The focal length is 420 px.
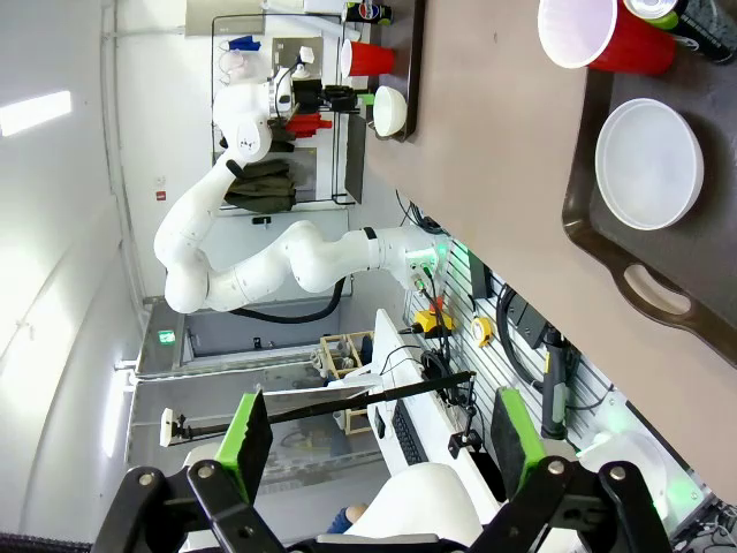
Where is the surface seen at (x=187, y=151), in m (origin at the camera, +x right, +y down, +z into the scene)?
(-1.852, -1.326, 3.710)

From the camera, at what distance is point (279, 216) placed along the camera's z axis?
14.466ft

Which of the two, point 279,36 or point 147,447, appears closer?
point 147,447

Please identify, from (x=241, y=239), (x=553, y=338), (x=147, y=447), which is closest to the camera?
(x=553, y=338)

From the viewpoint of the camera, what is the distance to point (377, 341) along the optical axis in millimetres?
1532

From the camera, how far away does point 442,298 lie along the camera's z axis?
1111 mm

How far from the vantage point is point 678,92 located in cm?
27.8

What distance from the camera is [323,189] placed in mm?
4296

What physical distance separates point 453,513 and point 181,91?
4.077m

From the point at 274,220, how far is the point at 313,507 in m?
2.938

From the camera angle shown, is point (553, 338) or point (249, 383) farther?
point (249, 383)

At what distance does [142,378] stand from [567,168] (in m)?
3.970

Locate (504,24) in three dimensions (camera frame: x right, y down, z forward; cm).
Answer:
(18.8, -37.4, 49.9)

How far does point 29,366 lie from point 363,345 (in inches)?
111.17

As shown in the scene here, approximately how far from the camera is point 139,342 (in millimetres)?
3956

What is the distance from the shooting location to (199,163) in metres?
3.810

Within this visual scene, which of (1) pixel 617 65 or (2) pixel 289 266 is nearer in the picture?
(1) pixel 617 65

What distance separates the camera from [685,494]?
40.3cm

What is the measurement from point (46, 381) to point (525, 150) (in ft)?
9.848

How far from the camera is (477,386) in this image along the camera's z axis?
99.6cm

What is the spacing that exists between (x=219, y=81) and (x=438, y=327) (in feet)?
11.408

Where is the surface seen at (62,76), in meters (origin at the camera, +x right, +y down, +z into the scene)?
(-2.427, -1.627, 2.301)

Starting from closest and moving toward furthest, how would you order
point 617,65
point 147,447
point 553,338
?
point 617,65 < point 553,338 < point 147,447
